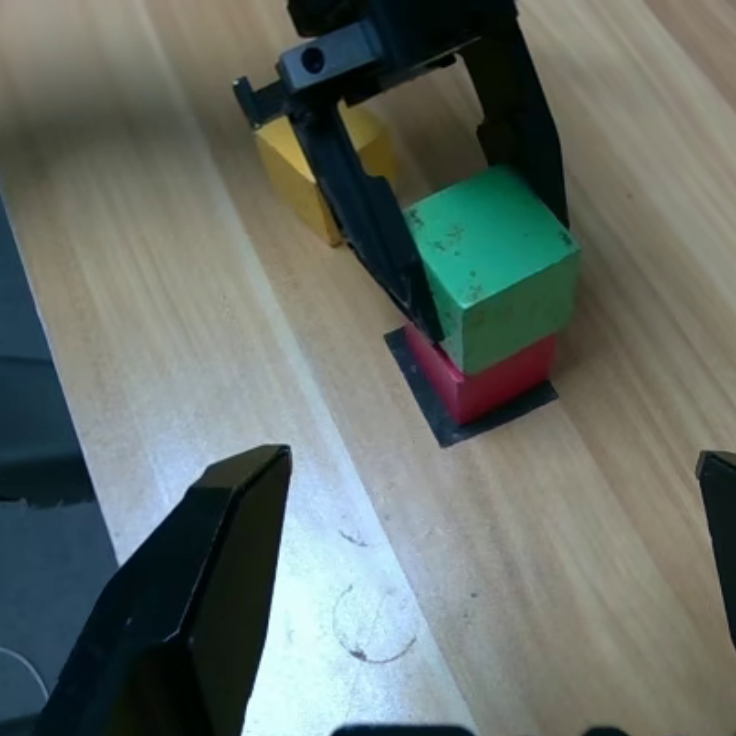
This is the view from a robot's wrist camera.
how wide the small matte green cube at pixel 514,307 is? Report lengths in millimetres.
I'd say 43 mm.
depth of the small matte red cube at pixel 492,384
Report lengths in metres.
Somewhere near 0.248 m.
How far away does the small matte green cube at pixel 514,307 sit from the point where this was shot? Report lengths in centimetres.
I'd say 20.9 cm.
